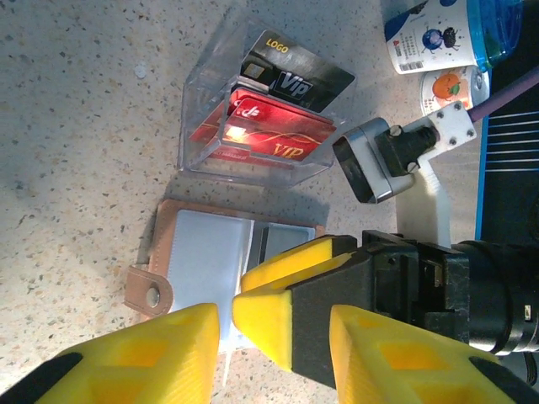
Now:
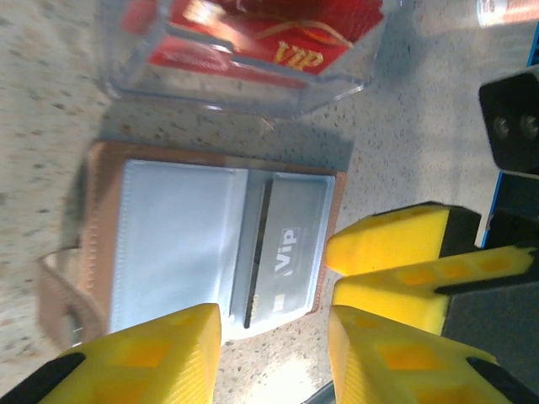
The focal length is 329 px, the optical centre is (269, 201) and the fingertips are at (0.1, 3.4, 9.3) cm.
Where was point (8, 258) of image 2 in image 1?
[120, 264]
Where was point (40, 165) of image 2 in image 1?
[143, 211]
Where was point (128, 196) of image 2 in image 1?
[178, 232]
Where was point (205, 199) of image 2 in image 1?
[225, 236]
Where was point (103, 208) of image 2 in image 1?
[164, 238]
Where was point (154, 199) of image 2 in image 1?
[194, 235]
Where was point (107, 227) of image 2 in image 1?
[165, 251]
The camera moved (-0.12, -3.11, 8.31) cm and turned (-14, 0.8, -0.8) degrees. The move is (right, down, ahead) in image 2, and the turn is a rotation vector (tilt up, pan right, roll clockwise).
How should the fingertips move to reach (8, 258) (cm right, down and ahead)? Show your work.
Same point in image 1: (120, 264)
Lens distortion: small
With the camera's turn undone = (120, 264) rotated by (14, -0.8, 0.8) degrees = (117, 181)
Disparity in x = 117 - 8 = 109 px
Pixels from centre = 117 - 269 = -152 px
Depth = (focal length * move right - pixels from centre * move ahead) / disparity = (329 * (-0.12) - (-152) * 8.31) / 109 = (-39.48 - (-1263.12)) / 109 = 1223.64 / 109 = 11.2 cm
Right of the camera = (x - centre x) * depth / focal length = (8 - 269) * 11.2 / 329 = -8.9 cm
Down from the camera = (y - centre y) * depth / focal length = (258 - 201) * 11.2 / 329 = 1.9 cm
From the fingertips = (right, down, depth) - fingertips = (-8.9, 1.9, 11.2) - (0.1, 3.4, 9.3) = (-9.0, -1.5, 1.9) cm
Between the fingers? no
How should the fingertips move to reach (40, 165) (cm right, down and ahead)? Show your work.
Same point in image 1: (143, 211)
Lens distortion: small
With the camera's turn undone = (143, 211) rotated by (14, -0.8, 0.8) degrees = (135, 127)
Disparity in x = 135 - 40 = 95 px
Pixels from centre = 135 - 269 = -134 px
Depth = (focal length * move right - pixels from centre * move ahead) / disparity = (329 * (-0.12) - (-134) * 8.31) / 95 = (-39.48 - (-1113.54)) / 95 = 1074.06 / 95 = 11.3 cm
Right of the camera = (x - centre x) * depth / focal length = (40 - 269) * 11.3 / 329 = -7.9 cm
Down from the camera = (y - centre y) * depth / focal length = (165 - 201) * 11.3 / 329 = -1.2 cm
From the fingertips = (right, down, depth) - fingertips = (-7.9, -1.2, 11.3) - (0.1, 3.4, 9.3) = (-8.0, -4.6, 2.0) cm
Between the fingers? no
